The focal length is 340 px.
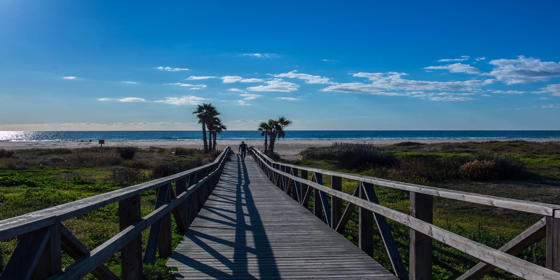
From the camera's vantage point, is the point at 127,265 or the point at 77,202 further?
the point at 127,265

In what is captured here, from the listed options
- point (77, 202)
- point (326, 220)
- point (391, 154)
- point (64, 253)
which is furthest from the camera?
point (391, 154)

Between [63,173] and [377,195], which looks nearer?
[377,195]

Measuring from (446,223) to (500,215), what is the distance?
2396mm

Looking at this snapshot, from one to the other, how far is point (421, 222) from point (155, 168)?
627 inches

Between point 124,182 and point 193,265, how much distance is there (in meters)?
10.7

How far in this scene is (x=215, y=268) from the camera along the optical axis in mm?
4074

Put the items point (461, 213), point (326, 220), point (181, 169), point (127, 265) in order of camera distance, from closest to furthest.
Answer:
point (127, 265) → point (326, 220) → point (461, 213) → point (181, 169)

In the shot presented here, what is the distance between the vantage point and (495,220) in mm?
8445

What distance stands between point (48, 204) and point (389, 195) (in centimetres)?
1004

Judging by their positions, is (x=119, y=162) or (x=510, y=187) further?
(x=119, y=162)

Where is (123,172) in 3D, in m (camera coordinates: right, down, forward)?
(-6.79, 1.42, 14.95)

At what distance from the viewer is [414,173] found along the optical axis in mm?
14555

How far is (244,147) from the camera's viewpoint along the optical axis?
32.3 meters

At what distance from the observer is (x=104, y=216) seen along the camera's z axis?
840 cm

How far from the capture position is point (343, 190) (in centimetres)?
1264

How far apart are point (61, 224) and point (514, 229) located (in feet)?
27.9

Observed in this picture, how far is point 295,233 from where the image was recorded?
579 cm

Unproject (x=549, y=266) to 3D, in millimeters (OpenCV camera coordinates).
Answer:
(1585, 743, 2027)

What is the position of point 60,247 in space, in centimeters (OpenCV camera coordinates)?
(-129, 63, 203)

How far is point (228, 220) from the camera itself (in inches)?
272

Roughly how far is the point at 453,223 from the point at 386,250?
4647 millimetres

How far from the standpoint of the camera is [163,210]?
409 centimetres
